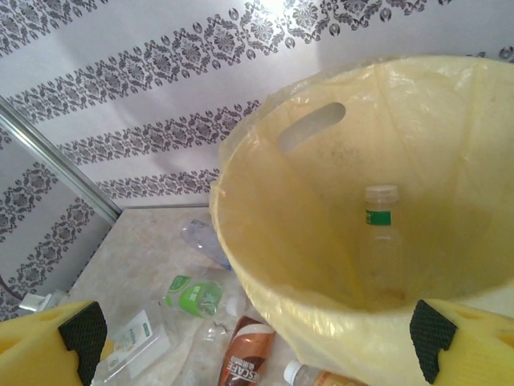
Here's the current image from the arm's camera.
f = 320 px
### In image coordinates where x increases rightward, what sign, positive or negative, does the horizontal displacement from the brown bottle seen at (246, 354) to the round white cap seen at (377, 193) have?
positive

### To put the round white cap seen at (377, 193) on the opposite side of the brown bottle seen at (246, 354) in the camera's view, should it be moved left or right?
left

### A scanner reads this picture one horizontal line at a time, beginning with the bottom line. Which of the round white cap seen at (377, 193) or the brown bottle seen at (246, 354) does it reach first?
the brown bottle

